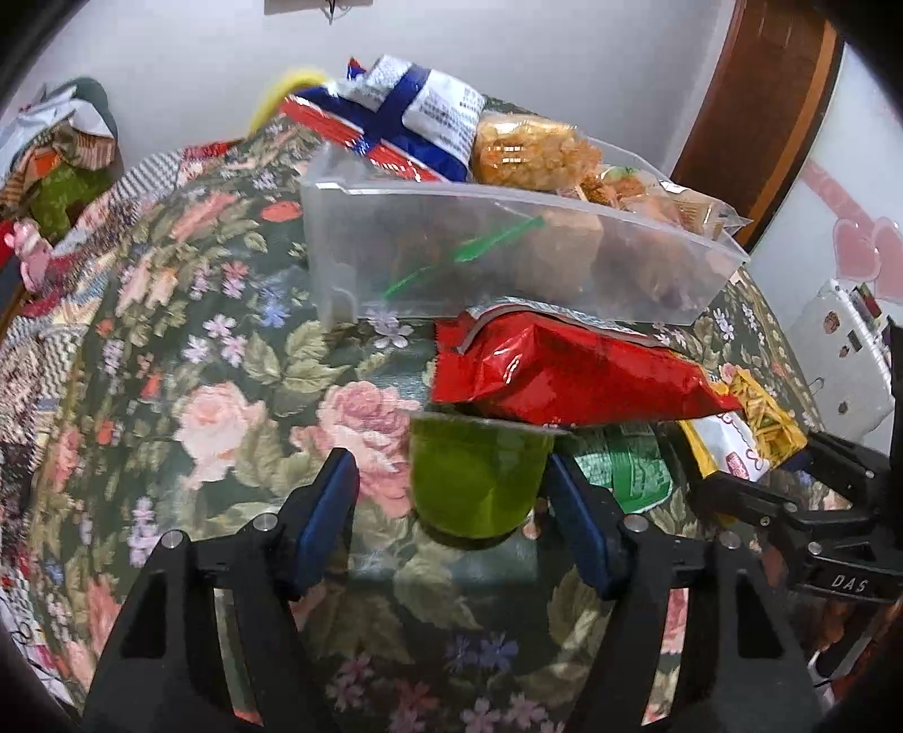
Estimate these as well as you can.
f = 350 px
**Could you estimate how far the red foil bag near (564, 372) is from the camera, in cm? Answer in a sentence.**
From the lens, the red foil bag near (564, 372) is about 9.6 cm away.

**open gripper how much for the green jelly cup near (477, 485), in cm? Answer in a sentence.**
The estimated width of the green jelly cup near (477, 485) is 4.1 cm.

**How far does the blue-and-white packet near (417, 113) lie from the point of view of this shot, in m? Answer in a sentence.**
The range from the camera to the blue-and-white packet near (417, 113) is 0.112 m.

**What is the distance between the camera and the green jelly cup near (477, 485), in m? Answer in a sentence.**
The green jelly cup near (477, 485) has a depth from the camera of 0.096 m.

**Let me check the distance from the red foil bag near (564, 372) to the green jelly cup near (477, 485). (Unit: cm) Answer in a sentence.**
The segment joining the red foil bag near (564, 372) and the green jelly cup near (477, 485) has a length of 4.1 cm.

